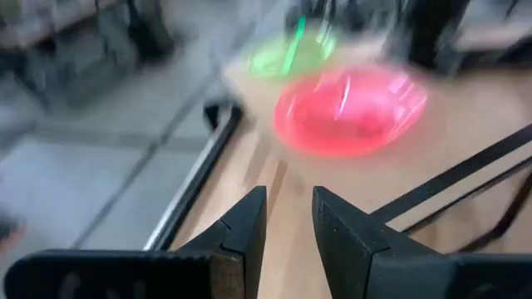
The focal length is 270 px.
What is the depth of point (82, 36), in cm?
288.2
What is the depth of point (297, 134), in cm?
30.0
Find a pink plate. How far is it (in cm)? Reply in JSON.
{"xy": [349, 112], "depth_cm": 30.5}
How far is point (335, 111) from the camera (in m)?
0.312
